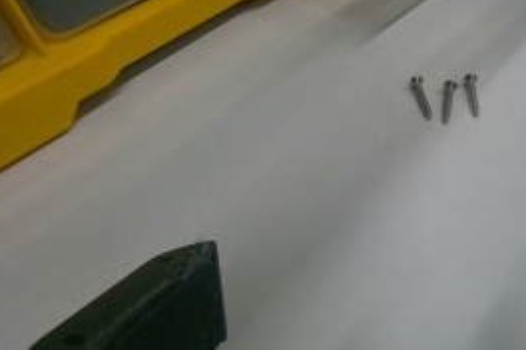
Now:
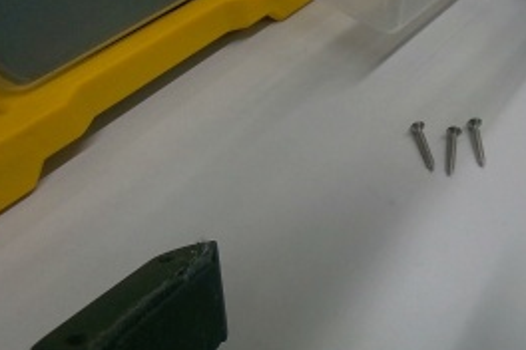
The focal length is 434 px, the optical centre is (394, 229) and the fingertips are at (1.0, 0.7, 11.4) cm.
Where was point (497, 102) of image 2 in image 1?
[492, 64]
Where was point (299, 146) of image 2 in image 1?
[306, 98]
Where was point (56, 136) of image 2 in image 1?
[90, 80]
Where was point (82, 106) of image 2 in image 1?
[113, 56]
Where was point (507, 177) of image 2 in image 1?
[500, 128]
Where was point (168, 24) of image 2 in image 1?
out of view
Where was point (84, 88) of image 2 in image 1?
[115, 38]
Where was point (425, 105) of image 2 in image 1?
[424, 64]
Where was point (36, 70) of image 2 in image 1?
[74, 20]
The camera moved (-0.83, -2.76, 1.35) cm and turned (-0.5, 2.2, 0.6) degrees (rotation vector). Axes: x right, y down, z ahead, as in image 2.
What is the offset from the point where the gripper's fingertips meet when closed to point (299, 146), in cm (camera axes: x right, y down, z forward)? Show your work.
In image 1: (306, 98)
Lens distortion: small
Without the rotation = (306, 98) rotated by (0.5, -2.2, -0.6) degrees = (287, 94)
Disparity in y = 94 - 146 = -52 px
Pixels from centre = 94 - 229 = -135 px
Depth = (focal length * move down - pixels from centre * move ahead) / disparity = (434 * (-2.76) - (-135) * 1.35) / (-52) = (-1197.84 - (-182.25)) / (-52) = -1015.59 / (-52) = 19.5 cm
Right of the camera = (x - centre x) * depth / focal length = (299 - 394) * 19.5 / 434 = -4.3 cm
Down from the camera = (y - centre y) * depth / focal length = (146 - 229) * 19.5 / 434 = -3.7 cm
From the fingertips = (right, down, depth) - fingertips = (-4.3, -3.7, 19.5) - (1.0, 0.7, 11.4) = (-5.3, -4.4, 8.1) cm
Would closing now pinch that exact spot? no
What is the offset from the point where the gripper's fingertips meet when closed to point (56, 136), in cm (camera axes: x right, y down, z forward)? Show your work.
In image 1: (90, 80)
Lens distortion: small
Without the rotation = (90, 80) rotated by (0.5, -2.2, -0.6) degrees = (62, 75)
Disparity in y = 75 - 136 = -61 px
Pixels from centre = 75 - 229 = -154 px
Depth = (focal length * move down - pixels from centre * move ahead) / disparity = (434 * (-2.76) - (-154) * 1.35) / (-61) = (-1197.84 - (-207.9)) / (-61) = -989.94 / (-61) = 16.2 cm
Right of the camera = (x - centre x) * depth / focal length = (56 - 394) * 16.2 / 434 = -12.6 cm
Down from the camera = (y - centre y) * depth / focal length = (136 - 229) * 16.2 / 434 = -3.5 cm
From the fingertips = (right, down, depth) - fingertips = (-12.6, -3.5, 16.2) - (1.0, 0.7, 11.4) = (-13.6, -4.2, 4.8) cm
Would closing now pinch that exact spot? no
